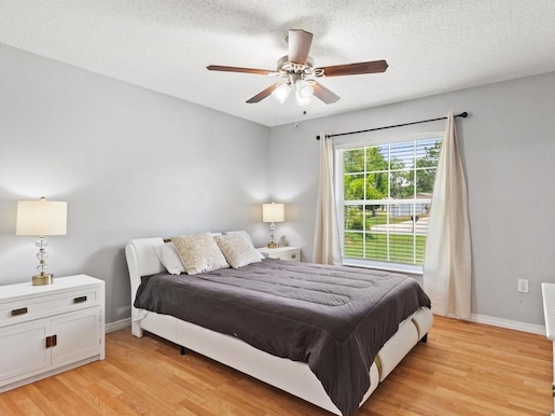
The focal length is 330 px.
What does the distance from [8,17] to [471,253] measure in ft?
14.8

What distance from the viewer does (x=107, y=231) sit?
328cm

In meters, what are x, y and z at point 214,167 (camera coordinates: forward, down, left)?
(4.36, -0.54, 0.83)

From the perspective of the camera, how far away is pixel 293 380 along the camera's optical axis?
2.01 meters

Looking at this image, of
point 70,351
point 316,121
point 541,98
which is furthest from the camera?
point 316,121

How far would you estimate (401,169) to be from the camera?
13.5 feet

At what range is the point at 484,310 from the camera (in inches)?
136

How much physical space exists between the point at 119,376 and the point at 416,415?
2044mm

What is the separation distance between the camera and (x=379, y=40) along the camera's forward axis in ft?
8.28

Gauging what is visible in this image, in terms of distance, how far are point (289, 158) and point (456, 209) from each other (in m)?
2.42

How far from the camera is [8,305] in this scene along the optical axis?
2.26 m

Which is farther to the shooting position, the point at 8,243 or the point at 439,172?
the point at 439,172

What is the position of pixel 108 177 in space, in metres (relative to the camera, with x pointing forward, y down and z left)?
(3.28, -0.31, 1.69)

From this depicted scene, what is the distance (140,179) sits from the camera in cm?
354

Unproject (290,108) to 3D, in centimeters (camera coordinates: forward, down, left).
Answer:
(430, -132, -17)

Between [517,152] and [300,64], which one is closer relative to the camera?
[300,64]

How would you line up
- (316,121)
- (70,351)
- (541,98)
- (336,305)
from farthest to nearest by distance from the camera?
(316,121), (541,98), (70,351), (336,305)

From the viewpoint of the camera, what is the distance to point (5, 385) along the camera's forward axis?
2259 millimetres

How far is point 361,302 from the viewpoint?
2.22m

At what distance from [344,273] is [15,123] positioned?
3108 millimetres

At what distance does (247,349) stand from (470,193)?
2.84 metres

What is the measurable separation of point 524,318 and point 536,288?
32 cm
